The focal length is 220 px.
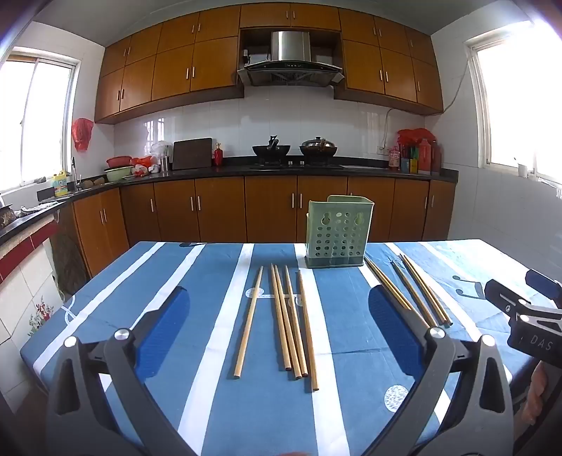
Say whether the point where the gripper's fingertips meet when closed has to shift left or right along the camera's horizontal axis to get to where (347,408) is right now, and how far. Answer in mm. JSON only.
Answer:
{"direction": "right", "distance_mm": 69}

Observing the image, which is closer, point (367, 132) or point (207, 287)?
point (207, 287)

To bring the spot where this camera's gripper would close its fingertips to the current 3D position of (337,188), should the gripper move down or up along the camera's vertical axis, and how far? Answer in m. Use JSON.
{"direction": "up", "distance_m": 0.336}

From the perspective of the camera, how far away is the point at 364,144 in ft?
6.42

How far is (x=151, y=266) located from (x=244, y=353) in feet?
1.07

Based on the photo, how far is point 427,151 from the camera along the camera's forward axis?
1588mm

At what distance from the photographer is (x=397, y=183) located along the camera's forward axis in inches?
59.92

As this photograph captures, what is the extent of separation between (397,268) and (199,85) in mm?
1888

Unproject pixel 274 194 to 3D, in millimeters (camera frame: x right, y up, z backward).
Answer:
(-41, 249, -1546)

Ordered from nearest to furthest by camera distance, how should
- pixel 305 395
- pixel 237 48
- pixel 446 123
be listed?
pixel 305 395
pixel 237 48
pixel 446 123

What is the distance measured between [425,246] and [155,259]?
753 millimetres

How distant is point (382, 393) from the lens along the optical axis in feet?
0.54

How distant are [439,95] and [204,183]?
239.9cm

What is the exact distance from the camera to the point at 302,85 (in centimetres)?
176.1

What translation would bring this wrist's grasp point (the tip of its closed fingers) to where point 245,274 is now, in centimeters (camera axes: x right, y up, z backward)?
(-6.9, -5.7, -29.3)

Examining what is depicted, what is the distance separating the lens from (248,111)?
185.4cm

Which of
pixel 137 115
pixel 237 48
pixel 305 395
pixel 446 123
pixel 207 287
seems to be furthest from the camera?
pixel 137 115

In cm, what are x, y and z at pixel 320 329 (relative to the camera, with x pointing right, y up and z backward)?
(5.6, -14.2, -27.6)

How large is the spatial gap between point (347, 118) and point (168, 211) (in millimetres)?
1866

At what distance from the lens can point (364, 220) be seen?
413 millimetres

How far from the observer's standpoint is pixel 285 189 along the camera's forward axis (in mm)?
1537

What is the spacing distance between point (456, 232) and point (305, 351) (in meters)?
2.11

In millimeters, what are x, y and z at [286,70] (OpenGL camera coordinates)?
(49, 1260, -1376)

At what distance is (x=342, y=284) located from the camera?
1.270 feet

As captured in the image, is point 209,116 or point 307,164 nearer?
point 307,164

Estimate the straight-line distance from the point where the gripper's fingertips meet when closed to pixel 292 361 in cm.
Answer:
15.2
